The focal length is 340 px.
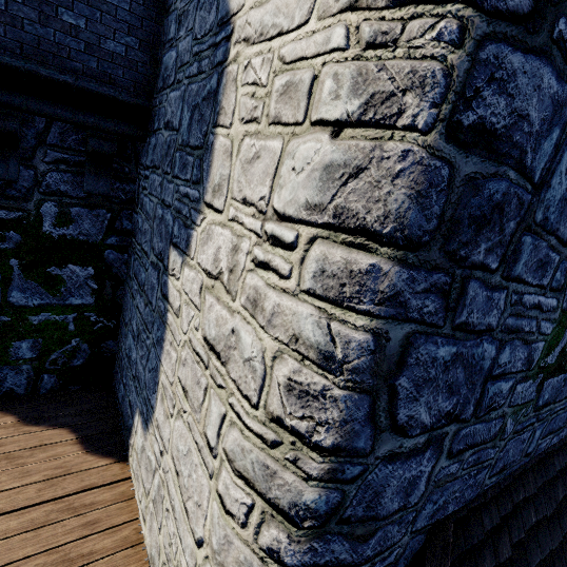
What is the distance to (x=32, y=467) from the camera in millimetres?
4330

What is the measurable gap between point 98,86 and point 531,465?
6.31m

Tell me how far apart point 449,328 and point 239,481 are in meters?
1.47

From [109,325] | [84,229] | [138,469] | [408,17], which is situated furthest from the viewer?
[109,325]

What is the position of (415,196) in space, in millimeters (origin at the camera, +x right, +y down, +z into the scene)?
(537, -353, 1322)

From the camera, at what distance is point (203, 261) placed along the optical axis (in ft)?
8.58

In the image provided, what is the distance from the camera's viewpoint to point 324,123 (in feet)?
4.80

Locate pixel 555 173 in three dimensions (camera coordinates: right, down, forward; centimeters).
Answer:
(134, -54, 156)

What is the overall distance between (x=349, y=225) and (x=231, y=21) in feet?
6.37

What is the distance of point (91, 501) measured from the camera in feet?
13.4

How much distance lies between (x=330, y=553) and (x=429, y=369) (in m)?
1.20

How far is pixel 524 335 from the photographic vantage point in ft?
6.84

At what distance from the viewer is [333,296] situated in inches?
60.4

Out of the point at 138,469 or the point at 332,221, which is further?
the point at 138,469

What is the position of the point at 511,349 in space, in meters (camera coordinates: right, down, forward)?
(1.43, 0.41, 2.05)

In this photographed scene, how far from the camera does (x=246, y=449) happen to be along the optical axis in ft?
6.48

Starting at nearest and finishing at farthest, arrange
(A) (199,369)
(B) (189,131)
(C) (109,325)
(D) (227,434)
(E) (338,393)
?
(E) (338,393), (D) (227,434), (A) (199,369), (B) (189,131), (C) (109,325)

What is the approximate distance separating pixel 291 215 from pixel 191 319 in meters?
1.54

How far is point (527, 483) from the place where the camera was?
3241 millimetres

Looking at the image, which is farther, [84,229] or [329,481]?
[84,229]

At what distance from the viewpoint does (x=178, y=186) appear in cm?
326

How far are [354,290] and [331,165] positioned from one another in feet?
1.84

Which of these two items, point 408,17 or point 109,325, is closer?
point 408,17
